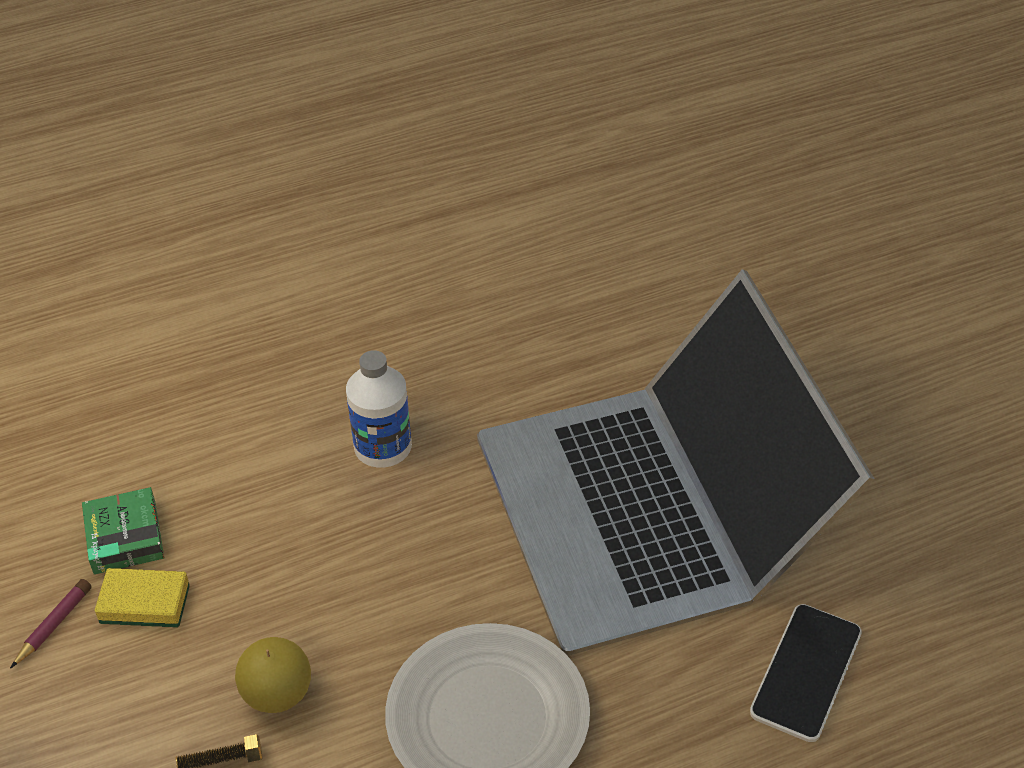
Please tell me the depth of the bottle located at (x=378, y=412) as seen from the camera. [m] Leave out the unit.

1.70

Point (x=795, y=729) — depth? [m] Leave out the unit.

1.52

Tell me the distance from the camera to the marker located at (x=53, y=620). [m] Leave out the unit.

1.62

Estimate the camera's range to the sponge located at (x=142, y=597). [m] Leave out the unit.

1.62

Depth of the plate located at (x=487, y=702) from the viewer? [m] Leave out the unit.

1.56

I'd like to know which is nearer the camera: point (x=260, y=726) or point (x=595, y=358).

point (x=260, y=726)

